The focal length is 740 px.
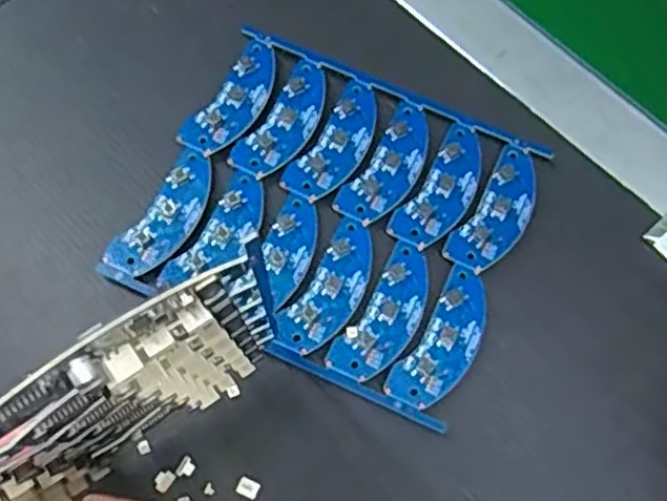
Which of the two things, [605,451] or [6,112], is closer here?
[605,451]

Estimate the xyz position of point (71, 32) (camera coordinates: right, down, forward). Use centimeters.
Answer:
(-13.0, -10.9, 36.7)

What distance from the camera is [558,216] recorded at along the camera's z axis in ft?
1.10

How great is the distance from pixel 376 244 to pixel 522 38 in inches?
5.58

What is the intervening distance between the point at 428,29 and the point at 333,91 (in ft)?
0.21

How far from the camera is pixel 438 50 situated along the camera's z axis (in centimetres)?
37.0

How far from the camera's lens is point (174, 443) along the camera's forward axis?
0.30 meters

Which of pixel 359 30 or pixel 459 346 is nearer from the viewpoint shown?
pixel 459 346

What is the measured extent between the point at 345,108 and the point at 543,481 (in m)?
0.18

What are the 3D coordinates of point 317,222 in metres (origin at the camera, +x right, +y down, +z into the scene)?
(-0.007, -0.012, 0.326)

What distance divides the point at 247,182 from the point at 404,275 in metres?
0.08

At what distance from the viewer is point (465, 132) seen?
1.126 ft

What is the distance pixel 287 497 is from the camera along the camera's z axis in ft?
0.95

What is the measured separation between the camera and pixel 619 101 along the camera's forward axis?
377 mm

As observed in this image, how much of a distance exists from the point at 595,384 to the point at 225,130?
196 mm

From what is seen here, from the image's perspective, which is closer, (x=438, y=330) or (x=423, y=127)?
(x=438, y=330)

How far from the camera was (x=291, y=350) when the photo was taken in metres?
0.30

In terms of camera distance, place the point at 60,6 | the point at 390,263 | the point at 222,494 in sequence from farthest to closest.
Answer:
the point at 60,6 → the point at 390,263 → the point at 222,494

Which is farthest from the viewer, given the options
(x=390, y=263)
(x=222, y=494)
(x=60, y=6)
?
(x=60, y=6)

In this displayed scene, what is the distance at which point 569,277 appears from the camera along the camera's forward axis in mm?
328

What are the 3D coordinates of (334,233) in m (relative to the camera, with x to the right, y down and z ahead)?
(0.000, -0.007, 0.323)

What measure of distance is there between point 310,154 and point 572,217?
0.12m

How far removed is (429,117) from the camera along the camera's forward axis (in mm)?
348
